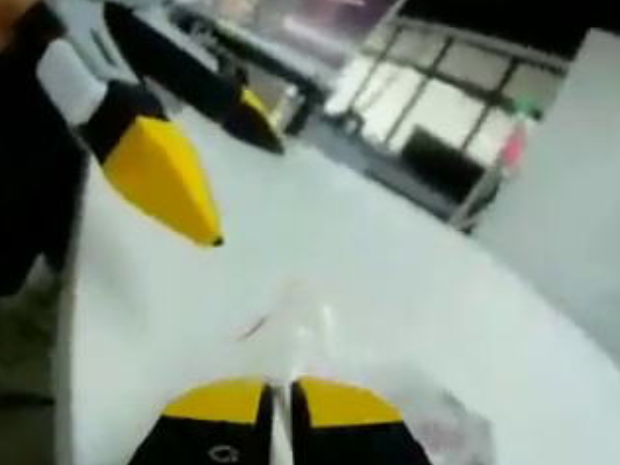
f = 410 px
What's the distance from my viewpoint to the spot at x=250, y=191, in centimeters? 35.2 cm, roughly.
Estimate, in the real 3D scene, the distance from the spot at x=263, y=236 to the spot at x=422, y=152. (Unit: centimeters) Around 386.2 cm, point to point.
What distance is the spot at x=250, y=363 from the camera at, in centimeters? 15.6 cm.
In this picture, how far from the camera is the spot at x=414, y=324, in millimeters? Roughly 303 mm from the viewpoint.
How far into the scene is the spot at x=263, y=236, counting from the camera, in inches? Around 11.1 in.
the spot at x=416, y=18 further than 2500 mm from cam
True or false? True.
